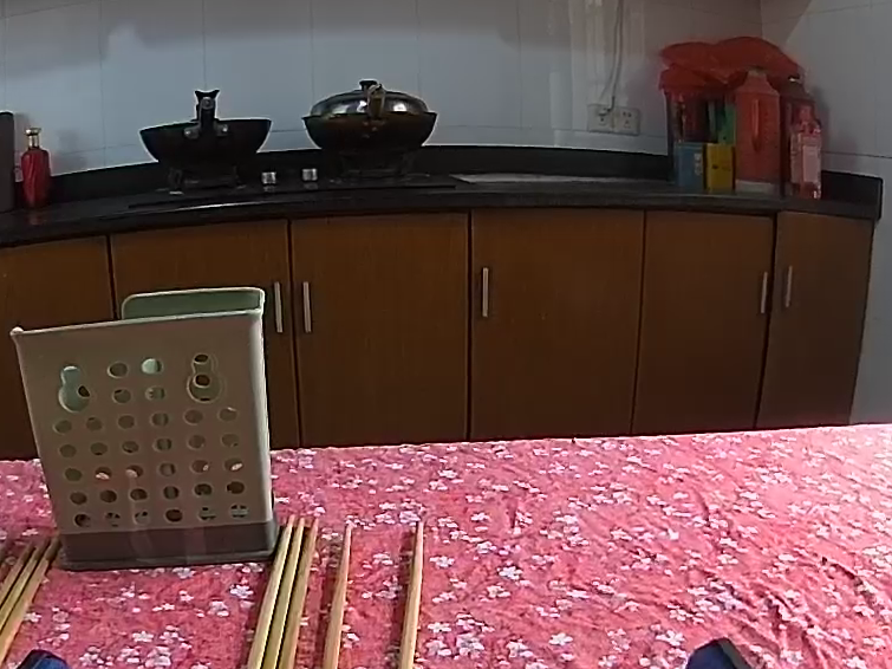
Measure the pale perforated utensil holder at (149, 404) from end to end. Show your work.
Actual span: about 15.7 cm
Endpoints: (136, 294), (152, 563)
Span in the image = sqrt((152 - 136)^2 + (563 - 294)^2) = 269 px
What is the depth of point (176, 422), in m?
0.38
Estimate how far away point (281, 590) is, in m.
0.38
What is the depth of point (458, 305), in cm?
157.1
